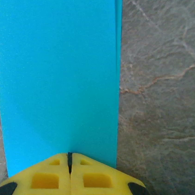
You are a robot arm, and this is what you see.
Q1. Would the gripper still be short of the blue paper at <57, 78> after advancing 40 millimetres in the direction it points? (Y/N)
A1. N

